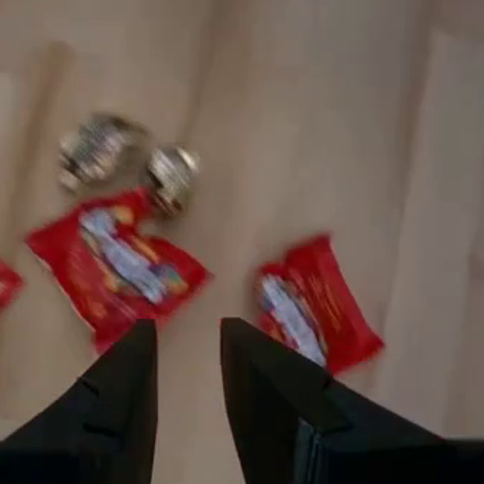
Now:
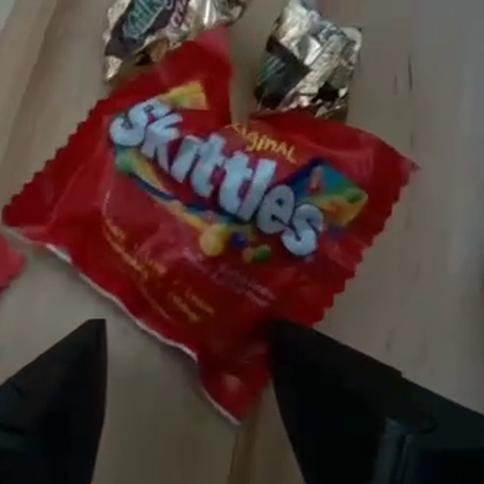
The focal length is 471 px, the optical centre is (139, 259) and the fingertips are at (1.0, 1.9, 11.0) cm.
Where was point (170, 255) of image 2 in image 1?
[93, 284]
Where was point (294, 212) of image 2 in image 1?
[152, 282]
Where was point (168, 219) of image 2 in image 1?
[96, 268]
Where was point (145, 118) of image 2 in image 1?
[97, 218]
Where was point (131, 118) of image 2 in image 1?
[90, 214]
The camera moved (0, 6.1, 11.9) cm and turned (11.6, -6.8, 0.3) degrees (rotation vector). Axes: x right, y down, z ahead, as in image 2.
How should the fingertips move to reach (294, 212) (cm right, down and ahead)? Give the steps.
Match in image 1: (152, 282)
Lens distortion: small
With the camera's turn undone = (152, 282) rotated by (-11.6, 6.8, -0.3) degrees = (210, 381)
Parallax in y = 381 - 212 = 169 px
Pixels from centre = 381 - 259 = 122 px
Depth = (focal length · move down - pixels from centre · move ahead) / parallax = (471 · 6.1 - 122 · 11.9) / 169 = (2873.1 - 1451.8) / 169 = 1421.3 / 169 = 8.4 cm
Right of the camera = (x - centre x) · depth / focal length = (294 - 139) · 8.4 / 471 = 2.8 cm
Down from the camera = (y - centre y) · depth / focal length = (212 - 259) · 8.4 / 471 = -0.8 cm
From the fingertips = (right, down, depth) - fingertips = (2.8, -0.8, 8.4) - (1.0, 1.9, 11.0) = (1.8, -2.7, -2.6) cm
Between the fingers? no
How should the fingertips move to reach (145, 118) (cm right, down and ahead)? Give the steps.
Match in image 1: (97, 218)
Lens distortion: small
With the camera's turn undone = (97, 218) rotated by (-11.6, 6.8, -0.3) degrees = (153, 314)
Parallax in y = 314 - 118 = 196 px
Pixels from centre = 314 - 259 = 55 px
Depth = (focal length · move down - pixels from centre · move ahead) / parallax = (471 · 6.1 - 55 · 11.9) / 196 = (2873.1 - 654.5) / 196 = 2218.6 / 196 = 11.3 cm
Right of the camera = (x - centre x) · depth / focal length = (145 - 139) · 11.3 / 471 = 0.1 cm
Down from the camera = (y - centre y) · depth / focal length = (118 - 259) · 11.3 / 471 = -3.4 cm
From the fingertips = (right, down, depth) - fingertips = (0.1, -3.4, 11.3) - (1.0, 1.9, 11.0) = (-0.9, -5.3, 0.3) cm
Between the fingers? no
